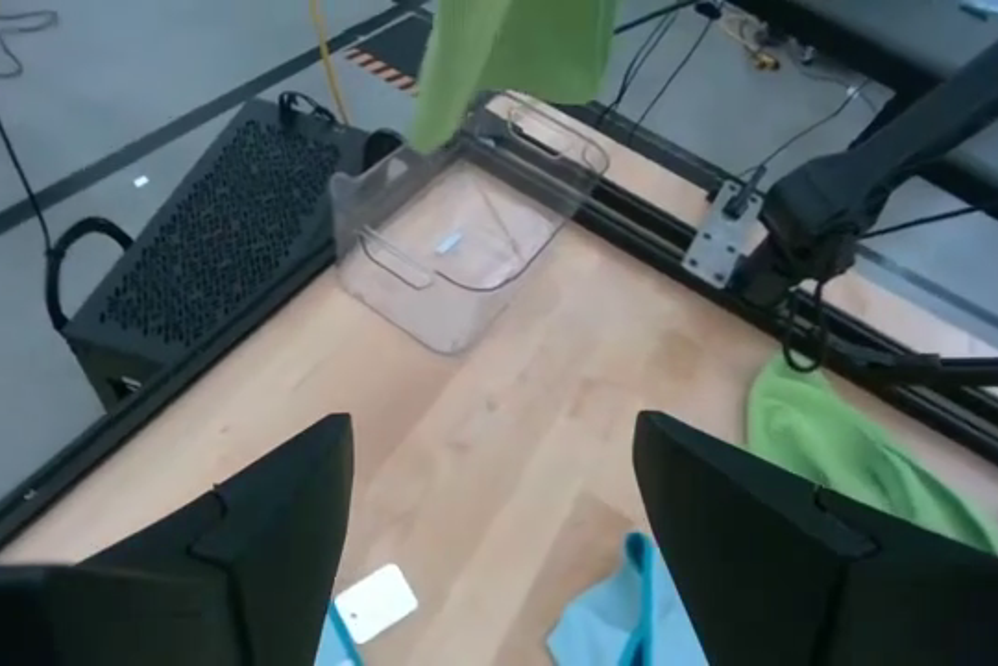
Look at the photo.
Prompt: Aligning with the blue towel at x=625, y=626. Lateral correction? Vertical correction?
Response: right 11.3 cm and down 26.5 cm

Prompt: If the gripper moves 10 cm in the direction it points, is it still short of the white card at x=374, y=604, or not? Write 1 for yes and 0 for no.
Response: 1

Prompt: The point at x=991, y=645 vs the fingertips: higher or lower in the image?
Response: lower

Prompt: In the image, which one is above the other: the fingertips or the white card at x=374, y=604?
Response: the fingertips

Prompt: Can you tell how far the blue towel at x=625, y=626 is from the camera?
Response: 40.2 cm

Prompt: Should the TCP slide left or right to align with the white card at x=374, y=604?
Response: left

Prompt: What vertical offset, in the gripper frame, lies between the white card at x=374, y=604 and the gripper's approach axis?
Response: down 25.3 cm

